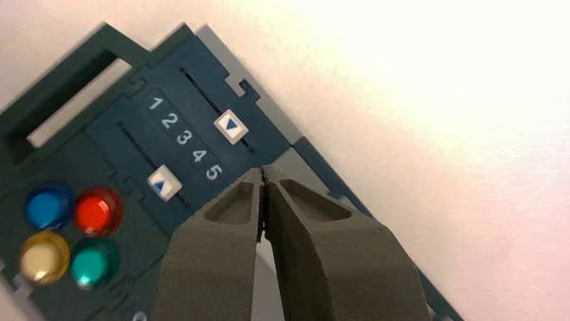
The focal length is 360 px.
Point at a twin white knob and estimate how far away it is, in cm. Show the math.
Position in the image: (164, 185)
Endpoints: (153, 172), (175, 194)
Size in the image = √((175 - 153)² + (194 - 172)²) = 31 px
Actual size ≈ 1.9 cm
Distance from the camera = focal length × actual size / size in the image = 360 × 1.9 / 31 = 22.1 cm
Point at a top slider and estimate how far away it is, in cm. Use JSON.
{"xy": [231, 126], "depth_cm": 23.2}
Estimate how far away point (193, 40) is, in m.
0.243
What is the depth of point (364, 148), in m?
0.321
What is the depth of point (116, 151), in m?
0.240
